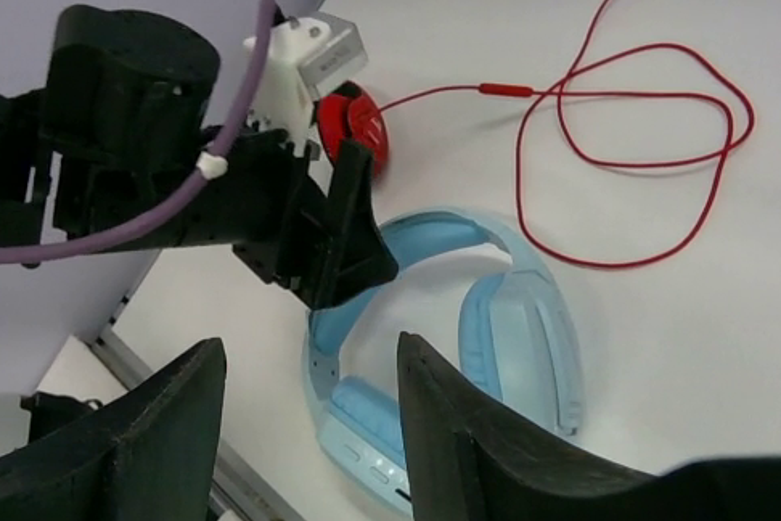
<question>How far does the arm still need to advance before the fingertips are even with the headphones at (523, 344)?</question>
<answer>Approx. 10.7 cm.</answer>
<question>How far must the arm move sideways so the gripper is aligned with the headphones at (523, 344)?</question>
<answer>10.9 cm right.</answer>
